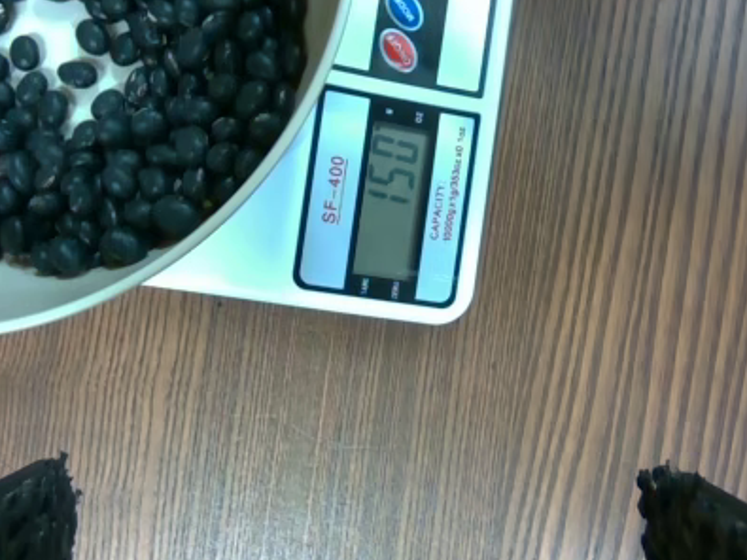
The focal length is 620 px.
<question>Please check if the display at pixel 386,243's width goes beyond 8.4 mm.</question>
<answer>yes</answer>
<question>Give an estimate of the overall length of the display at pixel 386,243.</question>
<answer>50 mm</answer>
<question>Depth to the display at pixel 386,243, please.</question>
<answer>205 mm</answer>
